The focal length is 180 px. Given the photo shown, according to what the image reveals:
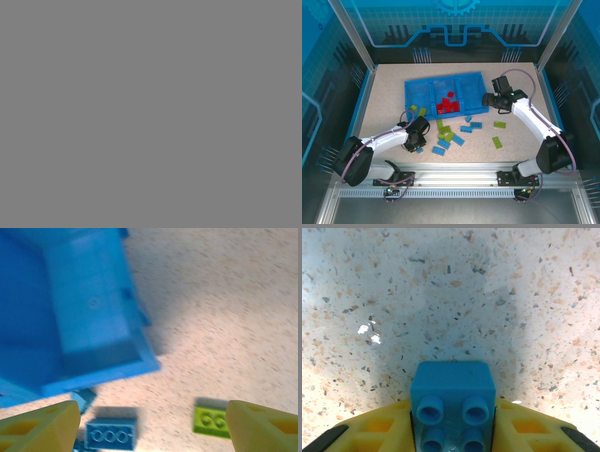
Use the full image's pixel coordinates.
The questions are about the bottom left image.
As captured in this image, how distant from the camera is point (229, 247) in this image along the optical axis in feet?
0.80

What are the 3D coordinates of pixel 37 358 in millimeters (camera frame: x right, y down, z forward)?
(-133, 19, 215)

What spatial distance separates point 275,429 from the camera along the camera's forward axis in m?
0.06

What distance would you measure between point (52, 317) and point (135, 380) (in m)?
0.15

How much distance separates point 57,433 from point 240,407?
7.8 centimetres

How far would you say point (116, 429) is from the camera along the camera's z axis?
232 millimetres

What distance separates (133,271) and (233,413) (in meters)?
0.23

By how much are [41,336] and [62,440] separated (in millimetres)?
191

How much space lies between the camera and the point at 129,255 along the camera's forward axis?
0.866 feet

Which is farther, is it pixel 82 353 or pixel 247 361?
pixel 82 353

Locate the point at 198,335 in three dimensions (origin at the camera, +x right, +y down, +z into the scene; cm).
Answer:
(6.5, -0.8, 24.1)

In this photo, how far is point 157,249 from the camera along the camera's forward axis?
0.26 m

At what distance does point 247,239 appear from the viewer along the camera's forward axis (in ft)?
0.79

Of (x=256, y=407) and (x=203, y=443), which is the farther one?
(x=203, y=443)

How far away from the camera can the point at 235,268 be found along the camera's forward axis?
0.24 metres

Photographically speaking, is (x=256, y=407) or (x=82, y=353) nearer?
(x=256, y=407)

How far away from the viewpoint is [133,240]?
0.27 m

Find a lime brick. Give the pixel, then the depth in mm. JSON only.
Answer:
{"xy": [212, 422], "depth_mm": 224}
